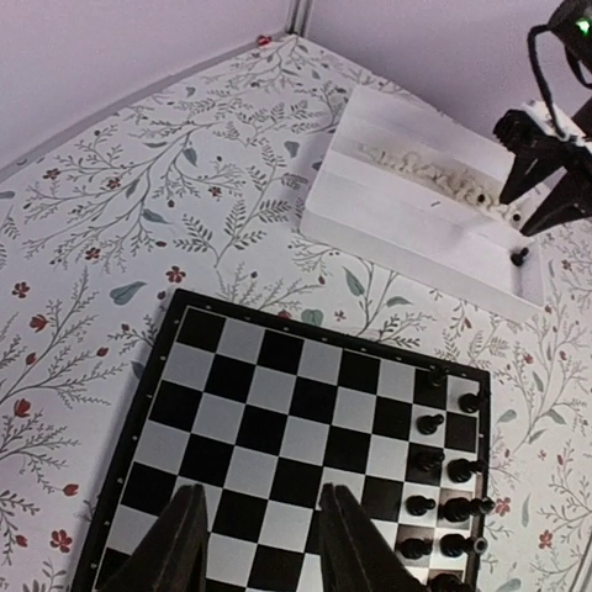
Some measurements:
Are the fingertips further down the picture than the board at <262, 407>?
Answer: Yes
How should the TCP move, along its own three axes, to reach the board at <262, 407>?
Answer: 0.2 cm to the left; 11.5 cm down; 16.7 cm forward
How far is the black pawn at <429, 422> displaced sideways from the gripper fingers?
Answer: 12.7 cm to the right
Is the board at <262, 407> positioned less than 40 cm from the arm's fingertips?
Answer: Yes
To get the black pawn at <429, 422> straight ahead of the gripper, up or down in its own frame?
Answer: Down
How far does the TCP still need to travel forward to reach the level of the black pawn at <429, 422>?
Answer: 16.0 cm
